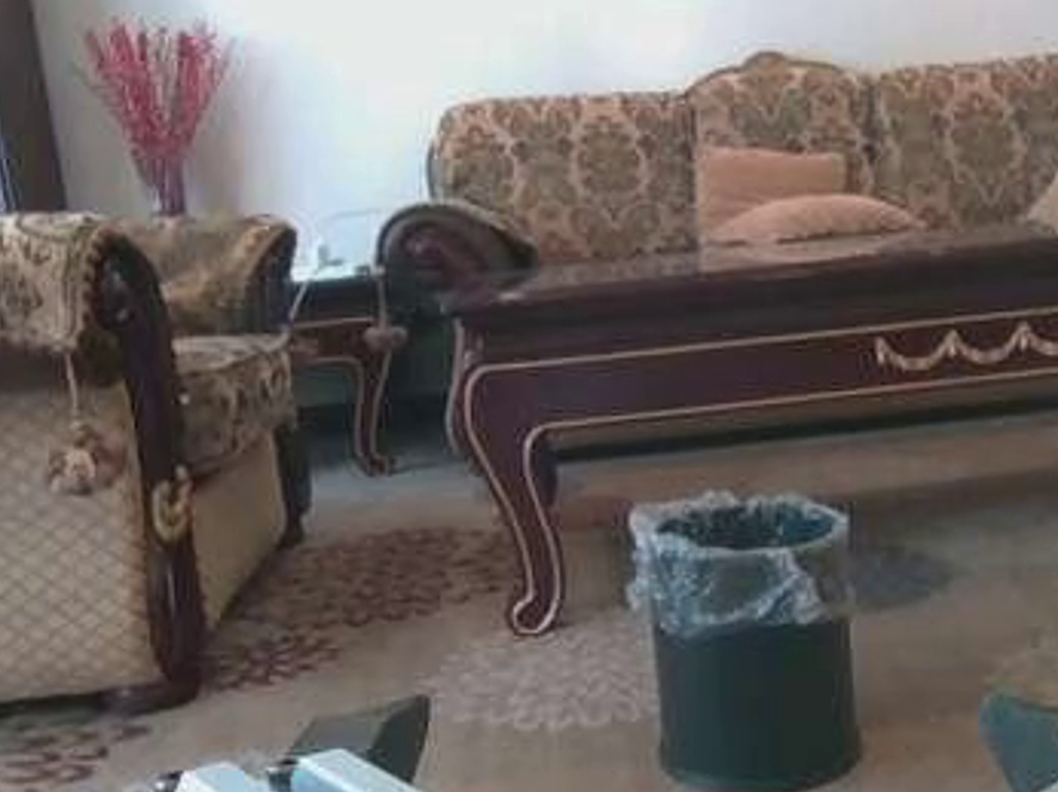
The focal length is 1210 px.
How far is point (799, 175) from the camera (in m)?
3.46
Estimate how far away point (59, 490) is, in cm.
139.0
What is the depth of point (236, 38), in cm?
363.0
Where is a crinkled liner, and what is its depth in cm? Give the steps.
Position in the image: (729, 564)
Opposite edges: (633, 568), (847, 559)
Span in the image = sqrt((847 - 633)**2 + (568 - 559)**2) = 214 px
Real span ~ 22.3 cm
Depth = focal length * real span / span in the image = 1210 * 22.3 / 214 = 126.1 cm
